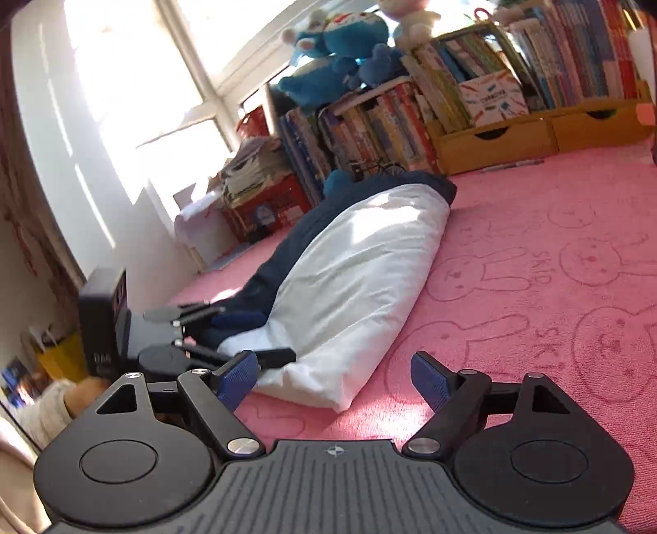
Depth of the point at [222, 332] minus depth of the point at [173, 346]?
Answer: 7.3 centimeters
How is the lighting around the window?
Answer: Strong sunlight makes the window area very bright and washed out.
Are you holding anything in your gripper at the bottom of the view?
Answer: No, your gripper's jaws are open with nothing held between them.
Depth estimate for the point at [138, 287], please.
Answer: 76.5 centimeters
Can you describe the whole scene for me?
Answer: A white and navy pillow-like item lies on a pink surface patterned with rabbit outlines. Behind it are rows of books and some blue plush toys near a bright window. A person's hand is at the left with a second black gripper, and your own open gripper is at the bottom.
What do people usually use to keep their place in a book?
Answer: A bookmark
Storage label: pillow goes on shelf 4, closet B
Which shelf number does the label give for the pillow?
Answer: The label says shelf 4.
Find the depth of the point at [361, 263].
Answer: 28.3 centimeters
